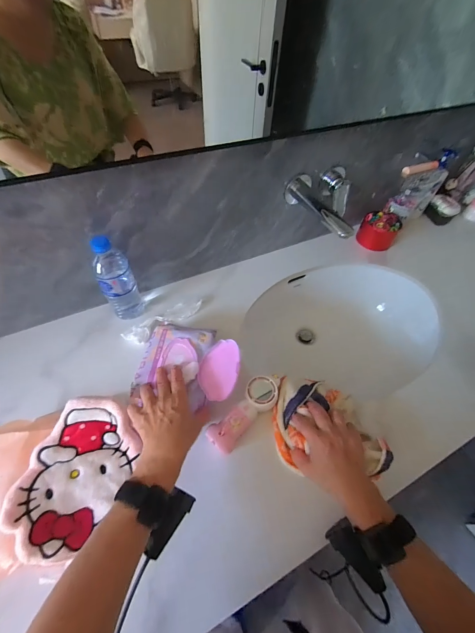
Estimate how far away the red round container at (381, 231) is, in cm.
78.8
